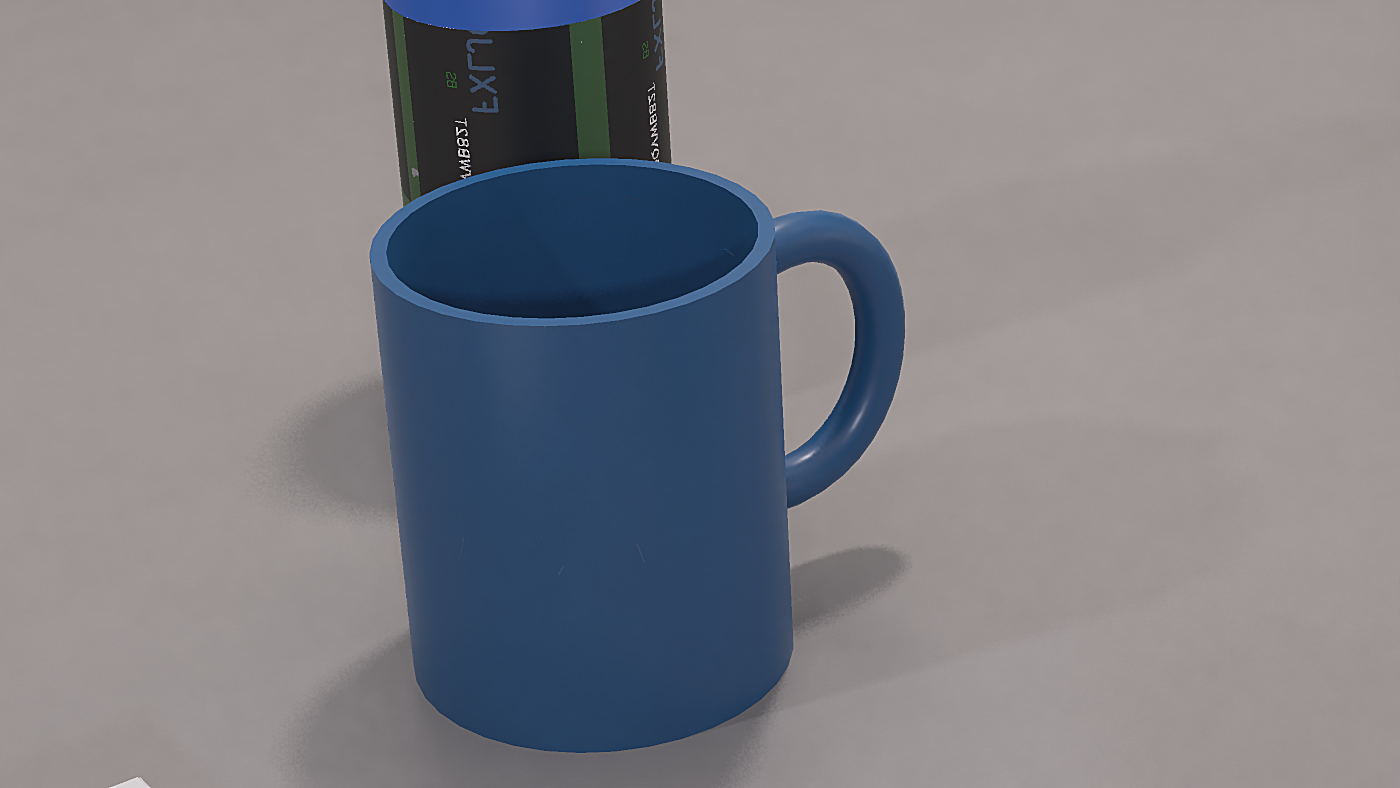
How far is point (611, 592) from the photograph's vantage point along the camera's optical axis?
22.32 inches

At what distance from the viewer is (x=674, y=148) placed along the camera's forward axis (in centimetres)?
83.3

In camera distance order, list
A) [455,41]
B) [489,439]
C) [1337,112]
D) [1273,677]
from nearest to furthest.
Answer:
1. [489,439]
2. [1273,677]
3. [455,41]
4. [1337,112]

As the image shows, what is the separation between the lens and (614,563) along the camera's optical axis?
56.4 centimetres

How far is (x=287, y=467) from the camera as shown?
0.686 m

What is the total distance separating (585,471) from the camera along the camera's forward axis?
0.556 m

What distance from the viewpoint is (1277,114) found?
833mm

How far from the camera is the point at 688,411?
0.557m

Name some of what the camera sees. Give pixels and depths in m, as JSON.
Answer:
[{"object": "mug", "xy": [607, 442], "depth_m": 0.554}]

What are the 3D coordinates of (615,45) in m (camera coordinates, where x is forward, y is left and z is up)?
(0.647, 0.017, 0.070)

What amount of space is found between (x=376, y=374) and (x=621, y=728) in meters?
0.169

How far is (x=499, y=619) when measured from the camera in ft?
1.881

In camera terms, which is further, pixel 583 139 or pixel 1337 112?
pixel 1337 112

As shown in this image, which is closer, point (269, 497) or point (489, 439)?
point (489, 439)

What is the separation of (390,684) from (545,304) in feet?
0.257

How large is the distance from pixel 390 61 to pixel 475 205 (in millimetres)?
73

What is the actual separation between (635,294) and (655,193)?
0.88 inches

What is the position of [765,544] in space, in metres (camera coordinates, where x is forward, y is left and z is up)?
(0.584, -0.012, -0.027)
